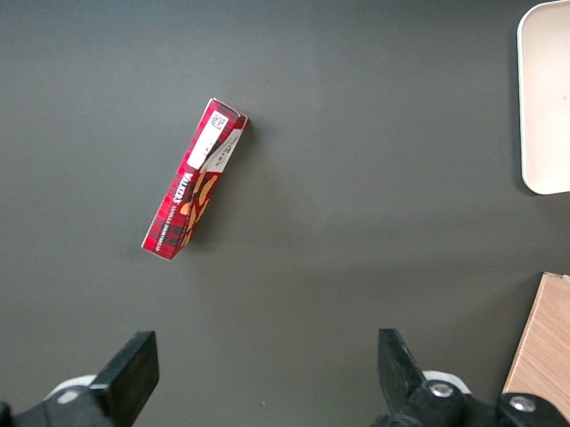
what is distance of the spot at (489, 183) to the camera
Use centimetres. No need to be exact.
55 centimeters
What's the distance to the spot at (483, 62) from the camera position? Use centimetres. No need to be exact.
53 centimeters
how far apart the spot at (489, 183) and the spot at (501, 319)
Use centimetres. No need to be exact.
22 centimeters
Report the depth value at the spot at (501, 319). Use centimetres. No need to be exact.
59 centimeters
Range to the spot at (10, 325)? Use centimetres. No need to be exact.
60 centimeters
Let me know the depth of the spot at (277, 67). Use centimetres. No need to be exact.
53 centimeters
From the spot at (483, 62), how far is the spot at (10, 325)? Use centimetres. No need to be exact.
82 centimeters
